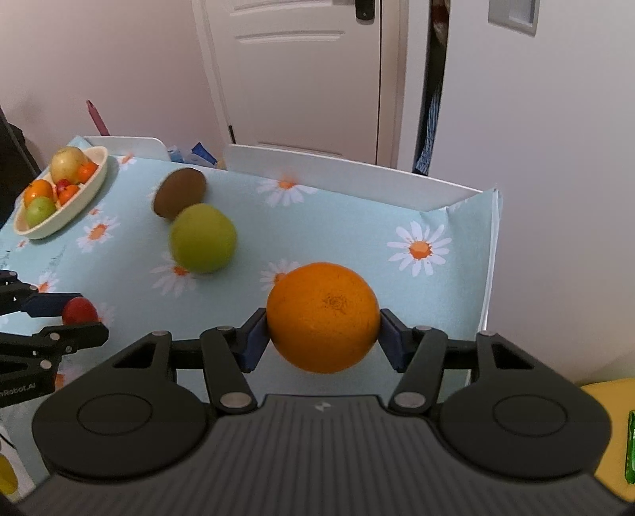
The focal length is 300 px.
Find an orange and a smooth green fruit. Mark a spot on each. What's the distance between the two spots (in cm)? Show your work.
Orange: at (322, 310), depth ~ 11.8 cm
Smooth green fruit: at (201, 233), depth ~ 20.5 cm
Difference across the image ~ 9.5 cm
Depth difference = 20.5 - 11.8 = 8.7 cm
Straight-line distance = sqrt(difference across the image**2 + depth difference**2) = sqrt(9.5**2 + 8.7**2) = 12.9 cm
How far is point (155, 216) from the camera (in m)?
0.289
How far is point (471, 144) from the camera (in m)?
0.265
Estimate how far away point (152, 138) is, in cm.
33.5
